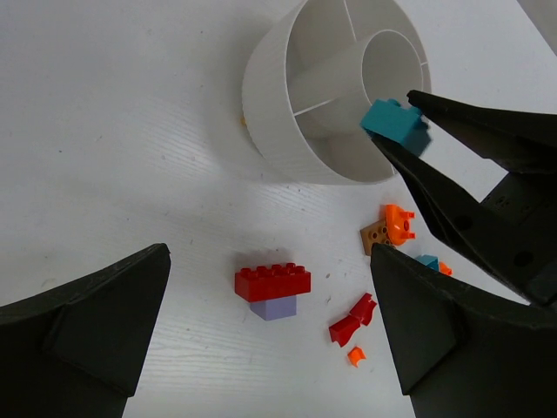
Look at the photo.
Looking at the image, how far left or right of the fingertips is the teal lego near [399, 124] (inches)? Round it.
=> right: 3
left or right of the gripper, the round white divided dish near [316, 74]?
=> right
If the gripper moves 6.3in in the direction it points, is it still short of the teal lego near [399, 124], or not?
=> No.
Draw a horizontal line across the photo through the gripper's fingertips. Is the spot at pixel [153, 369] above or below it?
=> Below.
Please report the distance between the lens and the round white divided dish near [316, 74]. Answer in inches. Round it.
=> 10
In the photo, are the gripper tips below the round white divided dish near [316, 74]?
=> Yes.
